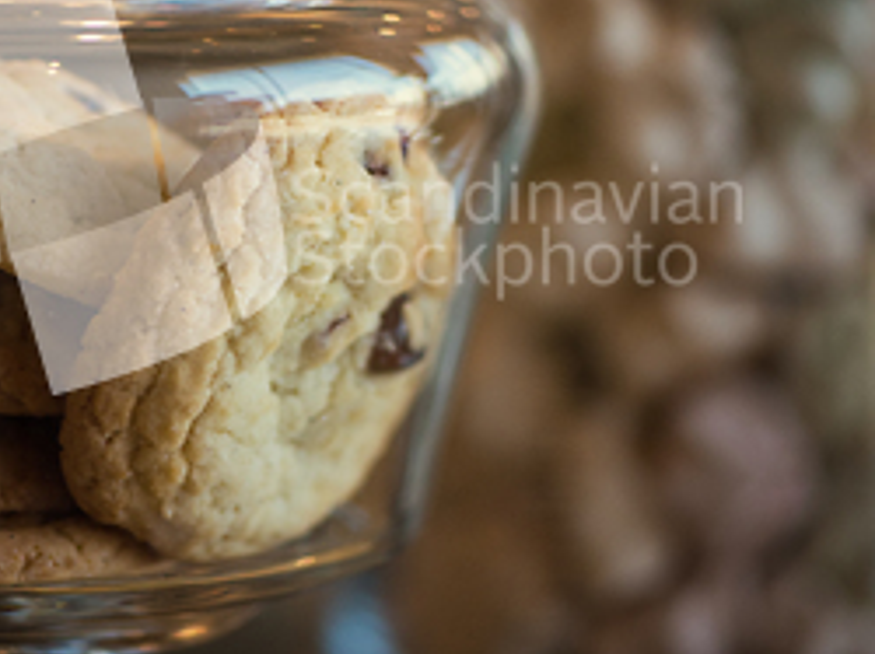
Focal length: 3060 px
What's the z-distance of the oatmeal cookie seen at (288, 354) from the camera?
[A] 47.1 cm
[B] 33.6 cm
[A] 47.1 cm
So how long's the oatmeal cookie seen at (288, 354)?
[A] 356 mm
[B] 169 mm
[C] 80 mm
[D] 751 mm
[C] 80 mm
